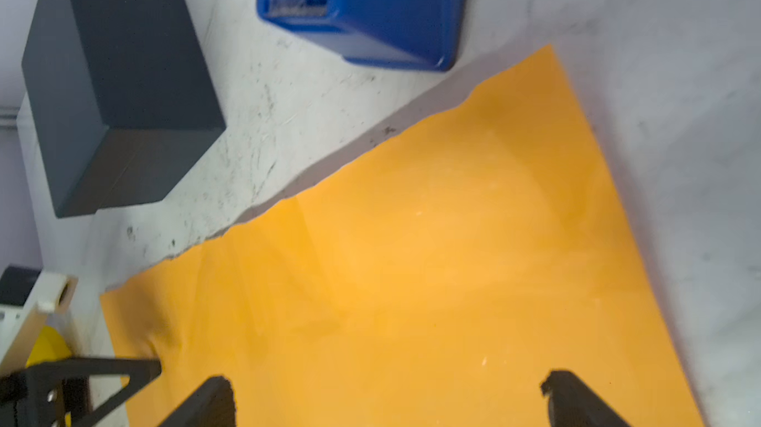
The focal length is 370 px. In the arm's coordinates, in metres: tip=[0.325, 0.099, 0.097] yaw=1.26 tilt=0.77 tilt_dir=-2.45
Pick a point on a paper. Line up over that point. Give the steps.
Paper: at (386, 310)
Spot straight below the gripper: (503, 294)
Error right in the image: about -0.061 m
Error up in the image: about -0.022 m
Image right, in the arm's axes = (cos(yaw), sin(yaw)) = (cos(1.26), sin(1.26)) = (0.306, 0.952)
Image up, in the arm's axes = (-sin(yaw), cos(yaw)) = (-0.952, 0.306)
Move = error right * image right + error up * image up = -0.061 * (0.306, 0.952) + (-0.022) * (-0.952, 0.306) = (0.002, -0.065) m
Goal = tip + move = (0.325, 0.099) + (0.002, -0.065) = (0.327, 0.034) m
Length of the move = sqrt(0.002^2 + (-0.065)^2) = 0.065 m
Lined up before moving (within 0.02 m)? 0.065 >= 0.02, so no
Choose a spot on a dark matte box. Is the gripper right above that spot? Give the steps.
Dark matte box: at (124, 103)
Spot straight below the gripper: (503, 294)
Error right in the image: about -0.206 m
Error up in the image: about 0.082 m
Image right, in the arm's axes = (cos(yaw), sin(yaw)) = (cos(1.26), sin(1.26)) = (0.306, 0.952)
Image up, in the arm's axes = (-sin(yaw), cos(yaw)) = (-0.952, 0.306)
Move = error right * image right + error up * image up = -0.206 * (0.306, 0.952) + 0.082 * (-0.952, 0.306) = (-0.141, -0.171) m
Goal = tip + move = (0.325, 0.099) + (-0.141, -0.171) = (0.184, -0.072) m
Length of the move = sqrt((-0.141)^2 + (-0.171)^2) = 0.222 m
Lined up (within 0.02 m)? 0.222 >= 0.02, so no
